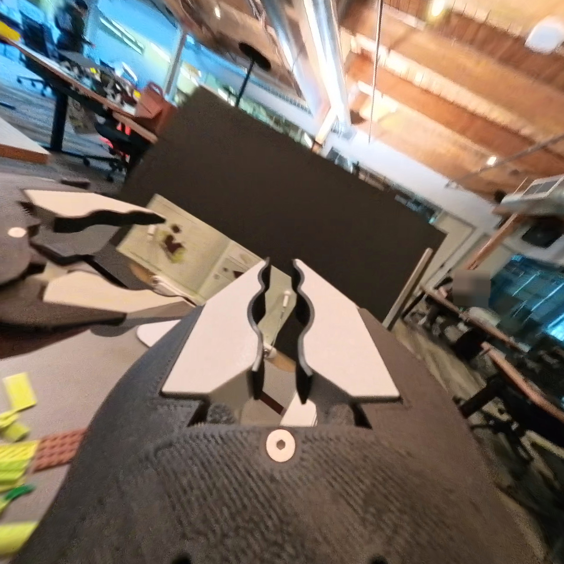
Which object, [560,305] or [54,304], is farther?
[560,305]

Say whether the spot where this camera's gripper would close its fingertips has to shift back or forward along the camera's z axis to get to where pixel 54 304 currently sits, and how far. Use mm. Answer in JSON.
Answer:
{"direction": "back", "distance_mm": 23}

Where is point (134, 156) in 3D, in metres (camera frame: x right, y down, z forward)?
(-1.382, -1.170, 2.211)

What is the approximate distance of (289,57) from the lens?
3.657 m

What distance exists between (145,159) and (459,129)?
562.3cm

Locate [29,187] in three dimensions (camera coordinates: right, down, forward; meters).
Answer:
(-0.168, -0.063, 0.157)

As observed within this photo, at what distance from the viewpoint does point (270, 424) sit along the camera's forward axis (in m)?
0.410

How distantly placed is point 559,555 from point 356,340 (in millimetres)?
2618

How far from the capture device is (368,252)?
0.360 m

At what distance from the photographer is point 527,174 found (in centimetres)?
413.1

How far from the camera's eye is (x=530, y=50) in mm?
2632

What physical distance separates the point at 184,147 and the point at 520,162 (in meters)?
5.882

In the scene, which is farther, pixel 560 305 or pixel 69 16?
pixel 560 305

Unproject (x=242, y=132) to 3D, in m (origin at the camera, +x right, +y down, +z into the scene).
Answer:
(-0.061, -0.232, 0.368)

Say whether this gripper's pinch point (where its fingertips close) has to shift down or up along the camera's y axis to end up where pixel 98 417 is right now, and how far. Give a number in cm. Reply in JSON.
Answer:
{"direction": "down", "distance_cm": 4.8}

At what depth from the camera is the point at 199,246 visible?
0.347m

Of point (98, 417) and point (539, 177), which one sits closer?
point (98, 417)

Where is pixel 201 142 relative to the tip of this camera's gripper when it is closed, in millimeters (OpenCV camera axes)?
(-125, -202, 215)

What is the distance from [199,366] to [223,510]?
3.6cm

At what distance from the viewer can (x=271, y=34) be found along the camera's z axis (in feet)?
14.894

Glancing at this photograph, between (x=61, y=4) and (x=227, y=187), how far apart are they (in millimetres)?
6287

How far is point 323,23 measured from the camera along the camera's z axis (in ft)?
9.336

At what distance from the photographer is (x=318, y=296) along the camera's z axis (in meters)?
0.101

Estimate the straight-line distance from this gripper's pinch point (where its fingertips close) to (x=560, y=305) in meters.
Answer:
6.875

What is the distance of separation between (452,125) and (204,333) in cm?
579.7

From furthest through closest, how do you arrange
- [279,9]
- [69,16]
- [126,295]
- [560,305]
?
[560,305]
[69,16]
[279,9]
[126,295]

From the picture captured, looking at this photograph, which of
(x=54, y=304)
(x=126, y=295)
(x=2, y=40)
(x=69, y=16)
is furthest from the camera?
(x=69, y=16)
